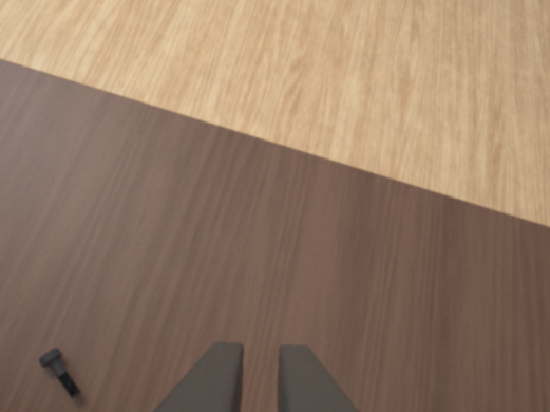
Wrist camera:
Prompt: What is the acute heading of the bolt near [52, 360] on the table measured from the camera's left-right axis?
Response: 48°

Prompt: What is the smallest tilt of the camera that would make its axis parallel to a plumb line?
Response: 27°

